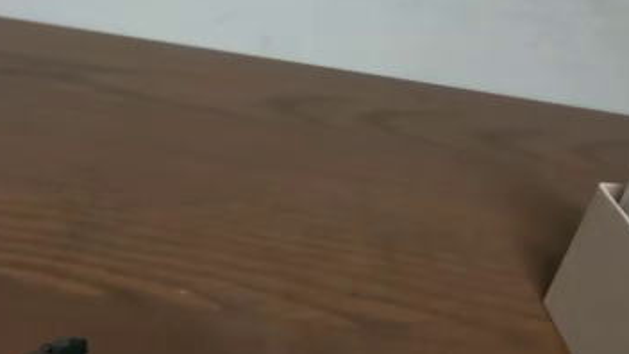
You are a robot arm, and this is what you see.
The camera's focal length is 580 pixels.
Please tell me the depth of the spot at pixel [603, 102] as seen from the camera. 61.4 cm.
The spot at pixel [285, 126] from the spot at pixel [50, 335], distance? 25.7 cm.
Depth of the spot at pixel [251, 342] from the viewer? 30.4 cm.
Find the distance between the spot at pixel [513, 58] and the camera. 59.3 cm.
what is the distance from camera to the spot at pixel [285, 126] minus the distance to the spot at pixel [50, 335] 20.3 cm.
